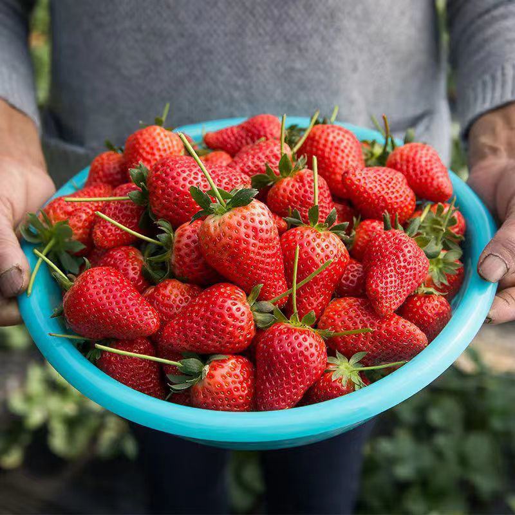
Depth estimate for the red strawberry at pixel (314, 258), please. Round it. Answer in a sentence.
Relative to the camera, the red strawberry at pixel (314, 258) sits at a depth of 22 inches.
Estimate the real-world distance between the red strawberry at pixel (314, 258) and the strawberry stem at pixel (138, 355). Round it. Answer in a sentence.
Taking depth into account, the red strawberry at pixel (314, 258) and the strawberry stem at pixel (138, 355) are 5 inches apart.
What depth would a depth sensor at the camera report for the pile of strawberry at pixel (254, 261)? Round it. Answer in a sentence.
The camera sees the pile of strawberry at pixel (254, 261) at a depth of 21 inches.
